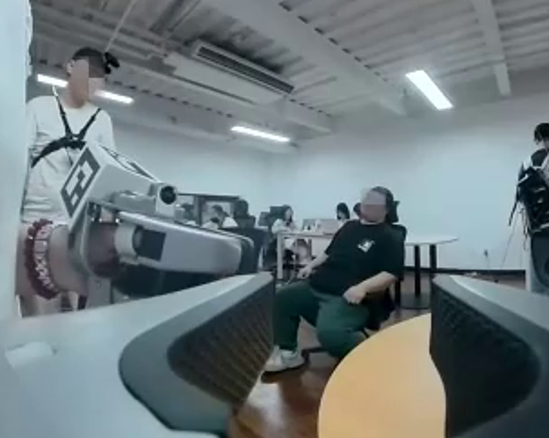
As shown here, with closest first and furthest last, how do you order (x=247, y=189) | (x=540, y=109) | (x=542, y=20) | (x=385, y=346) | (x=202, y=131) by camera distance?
1. (x=385, y=346)
2. (x=542, y=20)
3. (x=540, y=109)
4. (x=202, y=131)
5. (x=247, y=189)

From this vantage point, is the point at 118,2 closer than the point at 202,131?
Yes

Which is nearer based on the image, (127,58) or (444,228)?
(127,58)

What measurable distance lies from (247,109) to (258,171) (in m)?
1.614

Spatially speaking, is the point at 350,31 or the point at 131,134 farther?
the point at 131,134

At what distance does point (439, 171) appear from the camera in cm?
375.0

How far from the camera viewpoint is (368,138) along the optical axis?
4663mm

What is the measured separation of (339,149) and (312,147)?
0.724 m

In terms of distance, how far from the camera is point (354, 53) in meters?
2.841

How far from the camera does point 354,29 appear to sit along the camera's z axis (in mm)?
2372

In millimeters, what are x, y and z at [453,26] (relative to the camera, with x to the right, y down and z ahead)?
(1808, -1985, 1961)

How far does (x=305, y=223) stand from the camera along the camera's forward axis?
14.706 ft

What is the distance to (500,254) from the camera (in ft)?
10.261

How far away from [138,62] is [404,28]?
10.382 feet

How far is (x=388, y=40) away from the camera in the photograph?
8.098 ft

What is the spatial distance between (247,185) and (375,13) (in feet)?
15.053

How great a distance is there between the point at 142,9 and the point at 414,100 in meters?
4.192

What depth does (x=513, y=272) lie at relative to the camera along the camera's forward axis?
3.011 meters

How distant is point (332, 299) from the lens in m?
1.738

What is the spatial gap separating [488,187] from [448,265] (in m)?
1.371

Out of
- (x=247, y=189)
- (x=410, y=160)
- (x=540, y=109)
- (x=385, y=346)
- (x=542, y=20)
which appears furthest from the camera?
(x=247, y=189)

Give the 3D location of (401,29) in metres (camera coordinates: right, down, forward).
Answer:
(1.277, -2.000, 2.225)

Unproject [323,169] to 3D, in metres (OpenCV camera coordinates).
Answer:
(0.968, -0.993, 5.454)
